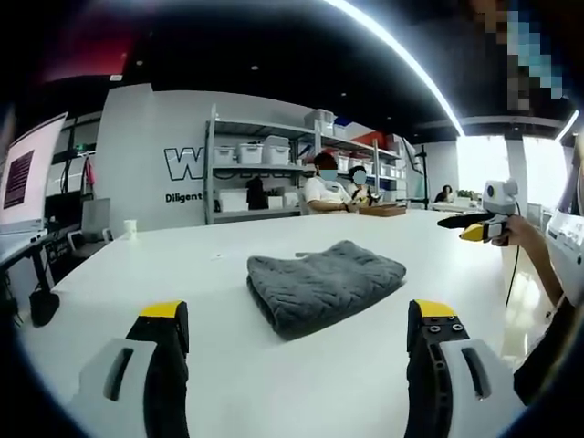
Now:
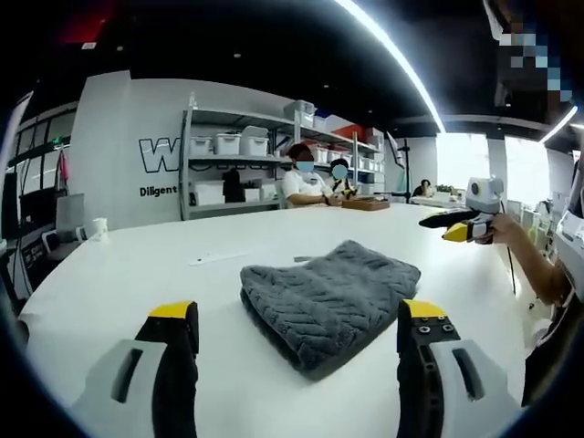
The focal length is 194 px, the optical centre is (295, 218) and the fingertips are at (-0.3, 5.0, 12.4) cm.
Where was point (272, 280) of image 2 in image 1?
[271, 266]
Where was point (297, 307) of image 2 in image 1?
[284, 286]
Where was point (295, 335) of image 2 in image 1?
[278, 304]
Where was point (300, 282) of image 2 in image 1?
[293, 270]
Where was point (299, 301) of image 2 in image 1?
[287, 282]
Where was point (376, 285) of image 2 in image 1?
[356, 275]
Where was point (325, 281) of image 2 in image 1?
[315, 271]
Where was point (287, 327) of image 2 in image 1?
[272, 296]
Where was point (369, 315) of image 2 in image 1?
[339, 295]
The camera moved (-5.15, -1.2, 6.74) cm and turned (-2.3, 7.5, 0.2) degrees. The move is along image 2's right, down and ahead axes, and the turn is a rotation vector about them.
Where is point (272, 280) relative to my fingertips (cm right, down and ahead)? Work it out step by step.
Same point in image 1: (271, 266)
Lens distortion: small
With the camera's turn undone = (271, 266) rotated by (2.3, -7.5, -0.2) degrees = (245, 259)
Parallax in x = 245 − 272 = -27 px
Pixels from centre = 245 − 295 = -50 px
Depth = (focal length × move right − pixels from centre × move ahead) ÷ parallax = (194 × (-5.15) − (-50) × 6.74) ÷ (-27) = (-999.1 − (-337)) ÷ (-27) = -662.1 ÷ (-27) = 24.5 cm
Right of the camera ≈ -3.0 cm
Down from the camera ≈ 8.1 cm
From the fingertips = (right, down, depth) − fingertips = (-3.0, 8.1, 24.5) − (-0.3, 5.0, 12.4) = (-2.7, 3.1, 12.1) cm
Between the fingers? no
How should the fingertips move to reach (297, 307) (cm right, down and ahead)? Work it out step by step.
Same point in image 1: (284, 286)
Lens distortion: small
With the camera's turn undone = (284, 286) rotated by (2.3, -7.5, -0.2) degrees = (259, 278)
Parallax in x = 259 − 297 = -38 px
Pixels from centre = 259 − 295 = -36 px
Depth = (focal length × move right − pixels from centre × move ahead) ÷ parallax = (194 × (-5.15) − (-36) × 6.74) ÷ (-38) = (-999.1 − (-242.64)) ÷ (-38) = -756.46 ÷ (-38) = 19.9 cm
Right of the camera ≈ 0.2 cm
Down from the camera ≈ 9.9 cm
From the fingertips = (right, down, depth) − fingertips = (0.2, 9.9, 19.9) − (-0.3, 5.0, 12.4) = (0.5, 4.9, 7.5) cm
Between the fingers? no
